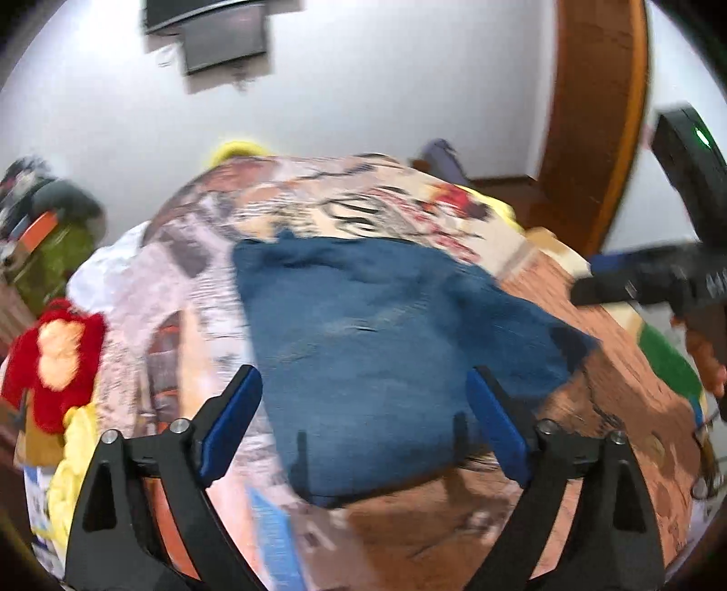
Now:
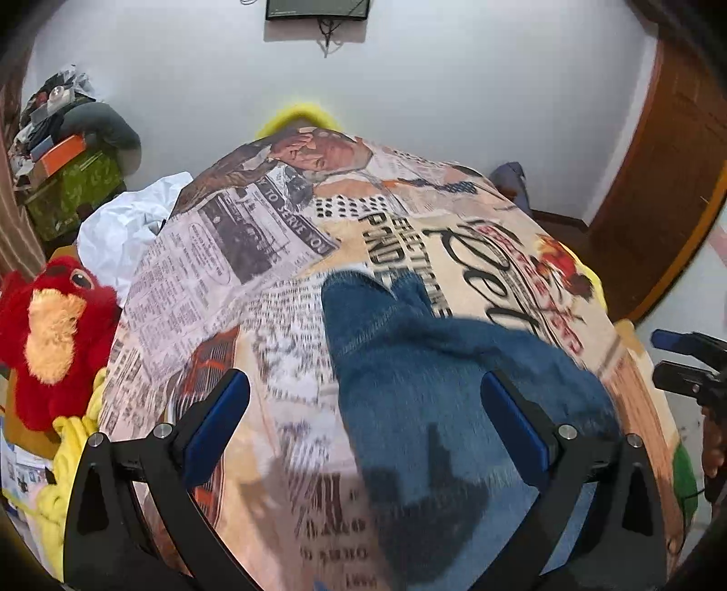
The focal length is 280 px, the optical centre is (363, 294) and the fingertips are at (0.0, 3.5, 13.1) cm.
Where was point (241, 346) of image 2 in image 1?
[187, 313]
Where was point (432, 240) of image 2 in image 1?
[317, 209]
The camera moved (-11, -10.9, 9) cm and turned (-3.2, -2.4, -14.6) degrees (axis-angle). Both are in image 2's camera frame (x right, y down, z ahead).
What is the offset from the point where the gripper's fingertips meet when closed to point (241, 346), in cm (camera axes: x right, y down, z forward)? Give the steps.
In image 1: (187, 313)
Lens distortion: too large to triangulate
Estimated depth: about 26.3 cm
Right of the camera: about -12.5 cm
Down from the camera: about 5.3 cm
From the fingertips = (right, down, depth) - fingertips = (-12.5, 5.3, 26.3) - (0.0, 3.5, 13.1) = (-12.5, 1.8, 13.2) cm
Between the fingers? no
